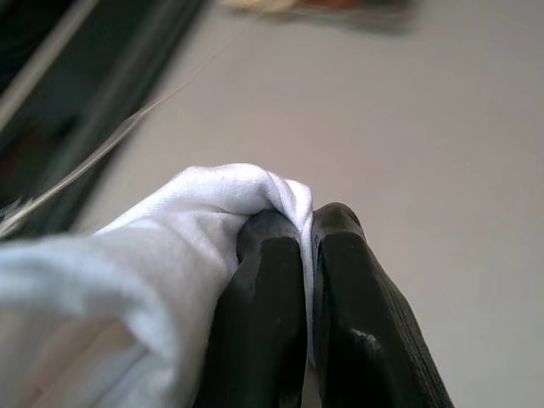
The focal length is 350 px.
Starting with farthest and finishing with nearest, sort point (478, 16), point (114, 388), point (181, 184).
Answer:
1. point (478, 16)
2. point (181, 184)
3. point (114, 388)

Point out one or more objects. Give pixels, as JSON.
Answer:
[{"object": "white garment", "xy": [170, 280]}]

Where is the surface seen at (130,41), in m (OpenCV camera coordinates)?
(-0.390, -0.437, 0.958)

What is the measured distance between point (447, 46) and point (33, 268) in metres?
0.971

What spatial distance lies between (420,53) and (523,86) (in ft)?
0.798

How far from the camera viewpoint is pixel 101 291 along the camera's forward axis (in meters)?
0.070

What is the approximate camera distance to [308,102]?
0.802m

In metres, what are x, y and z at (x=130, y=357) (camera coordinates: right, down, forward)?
(-0.027, 0.030, 0.066)

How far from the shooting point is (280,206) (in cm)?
8.8

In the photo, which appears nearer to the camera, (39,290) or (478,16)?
(39,290)

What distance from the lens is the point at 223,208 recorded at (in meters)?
0.089

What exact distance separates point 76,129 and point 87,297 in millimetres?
927

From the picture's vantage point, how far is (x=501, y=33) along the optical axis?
823mm

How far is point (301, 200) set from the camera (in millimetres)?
88

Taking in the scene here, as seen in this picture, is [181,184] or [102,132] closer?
[181,184]

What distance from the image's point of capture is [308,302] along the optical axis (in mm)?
72

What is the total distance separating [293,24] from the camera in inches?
35.38

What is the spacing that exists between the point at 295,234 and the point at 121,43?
1069 mm
